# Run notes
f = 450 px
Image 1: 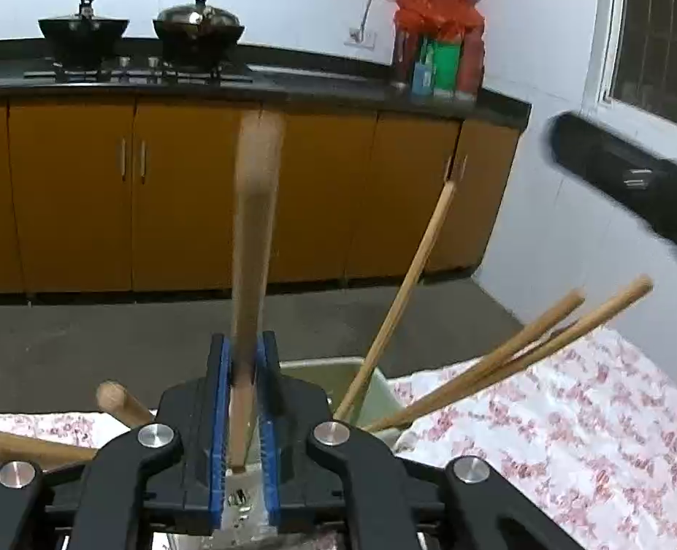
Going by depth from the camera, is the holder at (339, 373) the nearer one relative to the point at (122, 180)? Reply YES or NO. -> YES
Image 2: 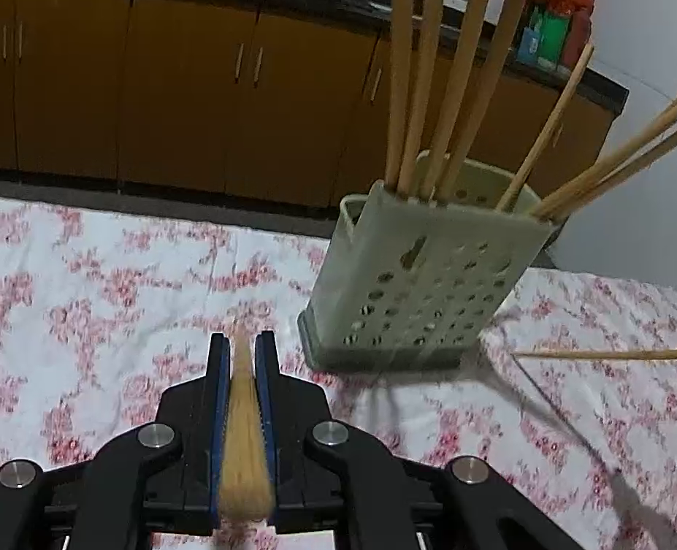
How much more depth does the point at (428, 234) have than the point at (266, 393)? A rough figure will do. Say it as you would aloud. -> Fourteen centimetres
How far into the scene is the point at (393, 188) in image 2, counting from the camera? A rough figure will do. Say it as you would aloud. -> Twenty-two centimetres
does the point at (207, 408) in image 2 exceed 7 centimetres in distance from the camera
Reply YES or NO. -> YES
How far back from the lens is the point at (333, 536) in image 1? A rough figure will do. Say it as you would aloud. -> Thirty-one centimetres
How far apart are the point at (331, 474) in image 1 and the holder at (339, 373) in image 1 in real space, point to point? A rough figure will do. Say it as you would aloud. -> Twenty centimetres
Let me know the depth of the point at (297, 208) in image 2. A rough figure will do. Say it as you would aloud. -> One hundred sixty-six centimetres
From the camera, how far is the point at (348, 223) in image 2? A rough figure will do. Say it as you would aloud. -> Twenty-six centimetres
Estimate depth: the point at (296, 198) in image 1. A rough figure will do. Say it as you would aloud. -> One hundred fifty centimetres
